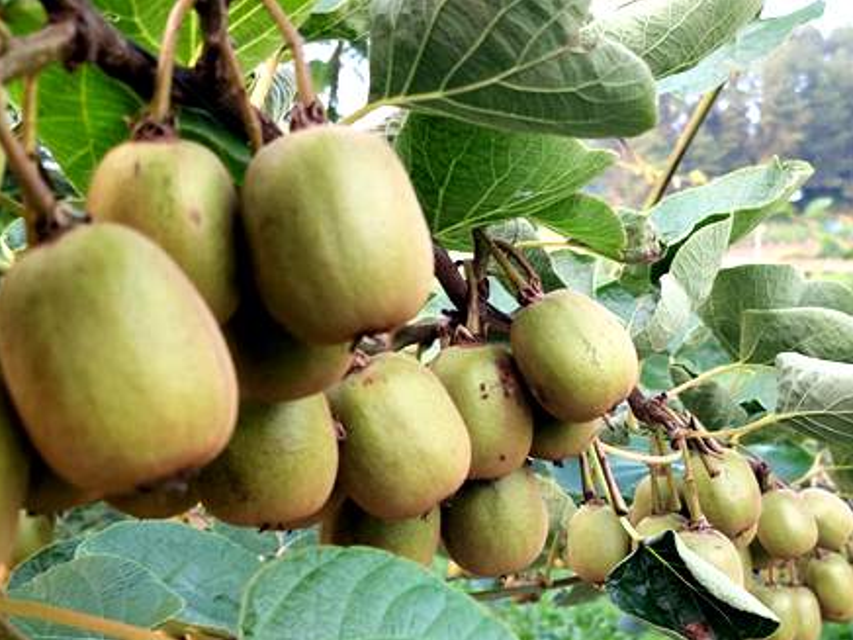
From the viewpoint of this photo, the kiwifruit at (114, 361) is 36.0 centimeters away.
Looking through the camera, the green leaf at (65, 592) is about 57.5 centimeters away.
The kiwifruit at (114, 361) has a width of 4.5 centimeters.
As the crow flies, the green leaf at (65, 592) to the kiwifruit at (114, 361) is 23.3 centimeters.
